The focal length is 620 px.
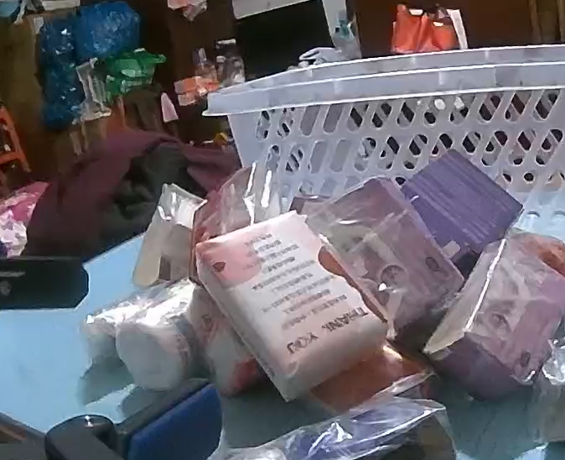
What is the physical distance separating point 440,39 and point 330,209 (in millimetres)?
2296

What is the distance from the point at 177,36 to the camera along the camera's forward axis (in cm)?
326.5

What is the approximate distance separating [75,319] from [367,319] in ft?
0.99

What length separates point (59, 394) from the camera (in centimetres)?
34.7

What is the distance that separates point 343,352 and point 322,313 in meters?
0.02

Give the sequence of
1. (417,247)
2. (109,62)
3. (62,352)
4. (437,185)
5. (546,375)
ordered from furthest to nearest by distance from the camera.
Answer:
(109,62) → (62,352) → (437,185) → (417,247) → (546,375)

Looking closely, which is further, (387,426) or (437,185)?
(437,185)

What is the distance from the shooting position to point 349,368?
24.3cm

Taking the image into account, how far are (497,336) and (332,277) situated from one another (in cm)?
7.2

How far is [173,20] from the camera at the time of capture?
3.24 m

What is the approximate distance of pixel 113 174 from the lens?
4.584ft

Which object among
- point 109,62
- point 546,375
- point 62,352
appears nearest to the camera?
point 546,375

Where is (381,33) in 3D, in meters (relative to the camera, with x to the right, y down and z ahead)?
(0.403, -0.843, 2.573)

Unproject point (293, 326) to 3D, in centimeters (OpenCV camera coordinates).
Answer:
(0.4, 3.7, 24.0)

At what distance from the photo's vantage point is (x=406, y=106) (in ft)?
1.08

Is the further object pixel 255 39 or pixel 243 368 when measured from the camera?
pixel 255 39

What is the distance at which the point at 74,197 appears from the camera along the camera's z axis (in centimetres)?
137.0

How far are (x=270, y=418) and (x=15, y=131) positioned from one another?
3.75 metres

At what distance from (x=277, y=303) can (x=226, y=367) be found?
6.5 cm

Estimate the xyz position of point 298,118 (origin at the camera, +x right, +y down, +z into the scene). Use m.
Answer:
(0.009, -0.069, 0.388)

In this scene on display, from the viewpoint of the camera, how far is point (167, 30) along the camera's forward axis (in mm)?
3255

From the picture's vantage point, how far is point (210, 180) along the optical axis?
1.48 metres
